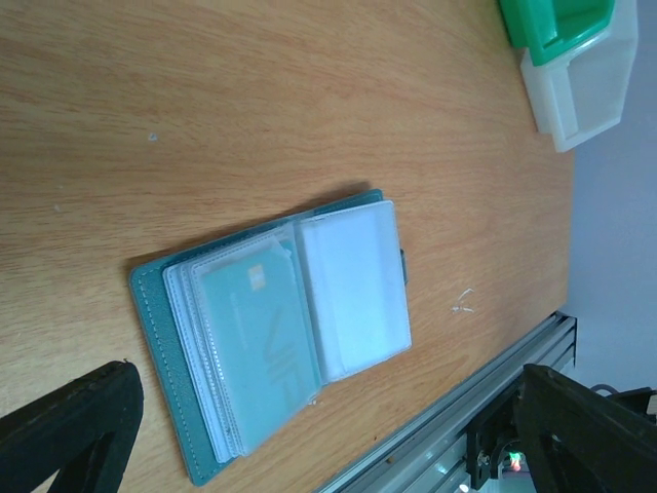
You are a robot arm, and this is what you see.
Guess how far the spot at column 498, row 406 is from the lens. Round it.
It's 42 cm away.
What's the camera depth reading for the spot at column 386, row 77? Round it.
The spot at column 386, row 77 sits about 26 cm away.
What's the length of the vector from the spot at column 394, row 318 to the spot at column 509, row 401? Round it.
I'd say 28 cm.
